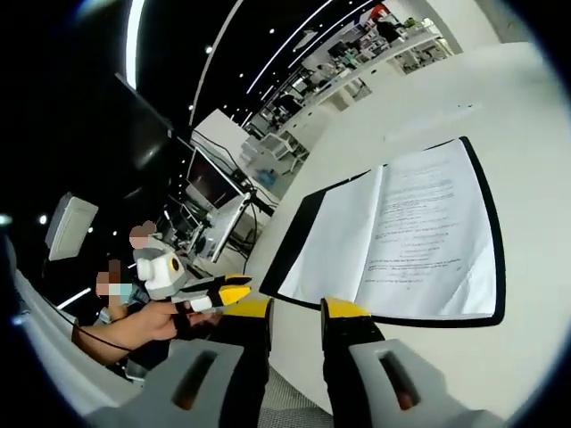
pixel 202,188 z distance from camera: 76 centimetres.
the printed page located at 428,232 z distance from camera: 20 centimetres.
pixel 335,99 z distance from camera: 257 centimetres.
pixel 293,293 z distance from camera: 35 centimetres.
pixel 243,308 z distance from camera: 9 centimetres.
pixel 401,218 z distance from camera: 25 centimetres.
